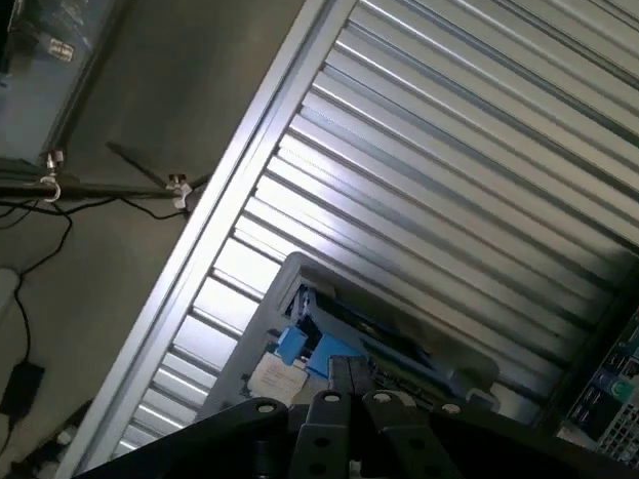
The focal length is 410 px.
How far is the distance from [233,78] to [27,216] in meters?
0.728

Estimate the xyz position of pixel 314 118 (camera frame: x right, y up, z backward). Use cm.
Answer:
(-0.4, 10.3, -34.5)

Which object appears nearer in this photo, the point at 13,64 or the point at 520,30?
the point at 520,30

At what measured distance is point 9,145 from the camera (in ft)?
3.257

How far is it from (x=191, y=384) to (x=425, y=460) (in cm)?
32.7

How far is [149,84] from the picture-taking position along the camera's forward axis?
1.139 metres

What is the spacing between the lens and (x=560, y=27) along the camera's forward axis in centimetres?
33.7

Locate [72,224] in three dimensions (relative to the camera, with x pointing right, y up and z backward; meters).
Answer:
(-0.723, 0.045, -1.168)

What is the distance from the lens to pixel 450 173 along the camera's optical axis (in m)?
0.346

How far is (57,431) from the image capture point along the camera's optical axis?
120.6cm

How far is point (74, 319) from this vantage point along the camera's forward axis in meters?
1.188

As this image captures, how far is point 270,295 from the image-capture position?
349 mm

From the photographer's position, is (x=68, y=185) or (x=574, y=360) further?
(x=68, y=185)

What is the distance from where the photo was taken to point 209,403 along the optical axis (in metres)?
0.355

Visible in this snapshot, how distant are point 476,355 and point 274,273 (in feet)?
0.639

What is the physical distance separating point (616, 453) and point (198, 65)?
1.201 meters

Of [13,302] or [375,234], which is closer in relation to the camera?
[375,234]

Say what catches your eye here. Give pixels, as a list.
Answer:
- disk [374, 344]
